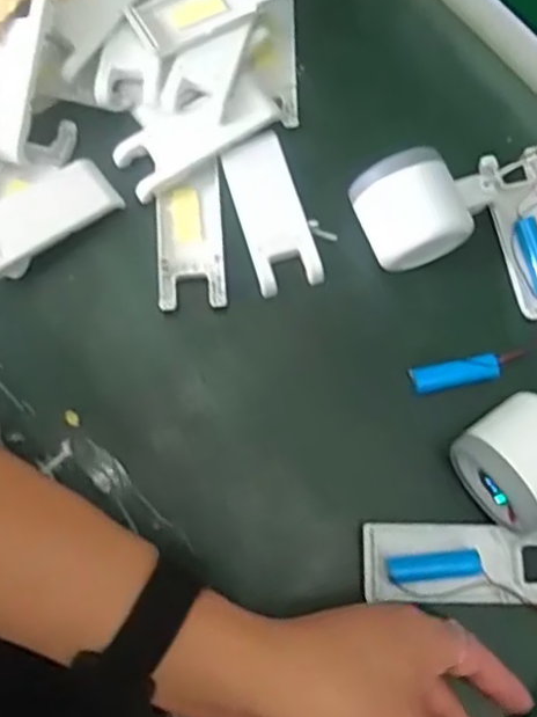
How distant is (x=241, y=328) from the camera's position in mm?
442

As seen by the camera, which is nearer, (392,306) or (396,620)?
(396,620)

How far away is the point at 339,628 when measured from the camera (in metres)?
0.346

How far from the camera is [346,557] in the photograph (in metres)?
0.419

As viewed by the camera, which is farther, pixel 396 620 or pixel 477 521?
pixel 477 521

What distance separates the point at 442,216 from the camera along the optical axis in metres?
0.404

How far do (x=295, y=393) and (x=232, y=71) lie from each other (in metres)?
0.203

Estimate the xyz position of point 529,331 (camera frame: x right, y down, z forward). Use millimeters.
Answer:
(156, -18, 446)

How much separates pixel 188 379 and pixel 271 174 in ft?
0.440

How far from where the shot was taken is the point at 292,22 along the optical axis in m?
0.477

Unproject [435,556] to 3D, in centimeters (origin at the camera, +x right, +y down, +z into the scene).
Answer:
(9.0, 10.4, 41.4)

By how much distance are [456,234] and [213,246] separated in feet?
0.472

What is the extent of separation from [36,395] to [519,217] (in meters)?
0.307

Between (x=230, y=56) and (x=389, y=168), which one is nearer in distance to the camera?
(x=389, y=168)

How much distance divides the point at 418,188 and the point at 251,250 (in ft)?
0.344

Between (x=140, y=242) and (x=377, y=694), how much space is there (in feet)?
0.883

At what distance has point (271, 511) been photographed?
1.403 feet

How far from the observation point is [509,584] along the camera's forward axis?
0.413m

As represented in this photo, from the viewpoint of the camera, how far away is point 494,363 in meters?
0.434

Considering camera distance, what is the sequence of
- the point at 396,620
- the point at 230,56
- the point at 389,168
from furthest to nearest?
the point at 230,56 → the point at 389,168 → the point at 396,620

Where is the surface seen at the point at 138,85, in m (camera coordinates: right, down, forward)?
(-0.082, -0.174, 0.458)

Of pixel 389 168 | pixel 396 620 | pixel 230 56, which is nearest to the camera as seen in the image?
pixel 396 620

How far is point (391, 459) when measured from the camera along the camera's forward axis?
431mm
